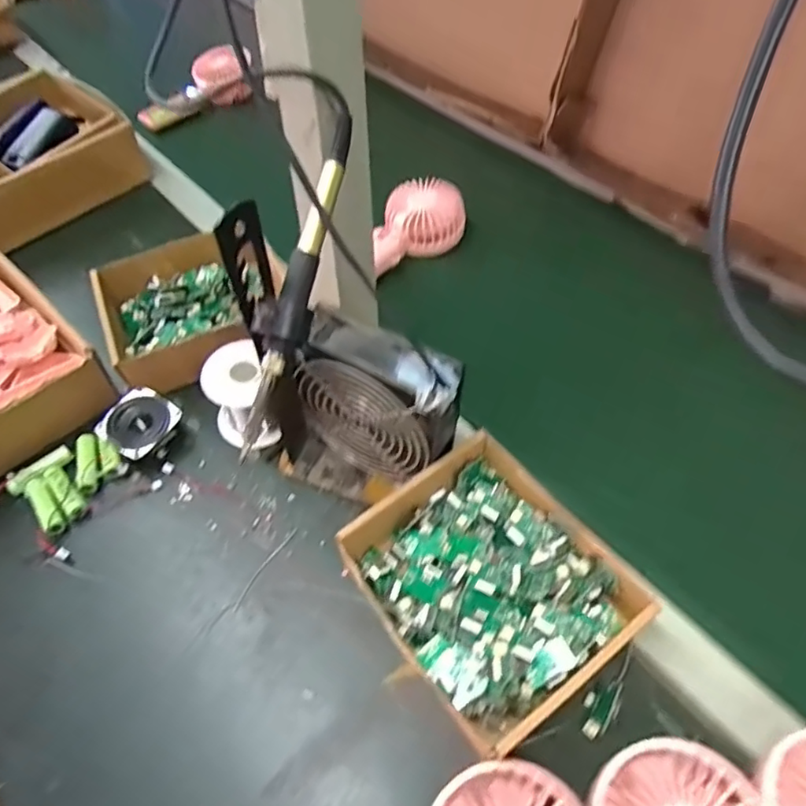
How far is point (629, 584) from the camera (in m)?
0.376
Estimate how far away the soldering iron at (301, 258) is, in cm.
34.5
